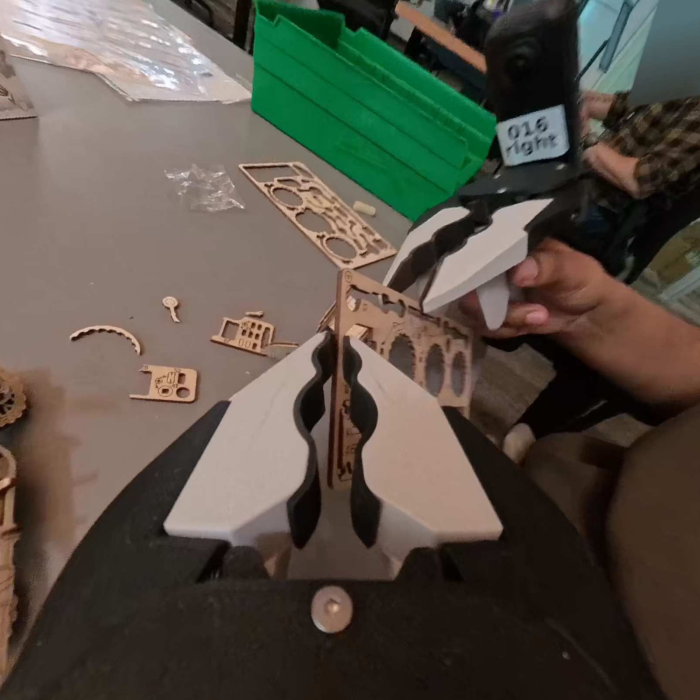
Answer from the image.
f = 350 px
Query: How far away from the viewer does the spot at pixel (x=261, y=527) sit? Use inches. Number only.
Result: 2.5
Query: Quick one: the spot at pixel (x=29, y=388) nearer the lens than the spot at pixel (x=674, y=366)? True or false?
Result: True
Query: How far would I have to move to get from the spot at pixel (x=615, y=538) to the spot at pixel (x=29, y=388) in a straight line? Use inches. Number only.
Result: 13.0
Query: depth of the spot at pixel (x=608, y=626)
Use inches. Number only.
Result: 2.0
